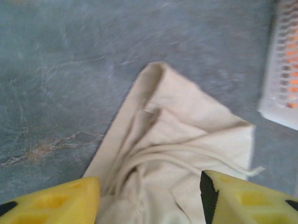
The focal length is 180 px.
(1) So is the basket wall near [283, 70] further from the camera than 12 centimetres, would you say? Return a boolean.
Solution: true
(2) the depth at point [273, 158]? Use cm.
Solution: 34.9
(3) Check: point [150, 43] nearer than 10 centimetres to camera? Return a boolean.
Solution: false
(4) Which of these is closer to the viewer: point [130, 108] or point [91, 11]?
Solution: point [91, 11]
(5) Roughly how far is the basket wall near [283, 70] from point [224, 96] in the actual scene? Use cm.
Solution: 10.1
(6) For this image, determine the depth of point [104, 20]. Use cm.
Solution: 14.3
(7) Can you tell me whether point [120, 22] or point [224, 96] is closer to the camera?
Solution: point [120, 22]
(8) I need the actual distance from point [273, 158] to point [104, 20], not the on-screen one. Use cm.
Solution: 38.3
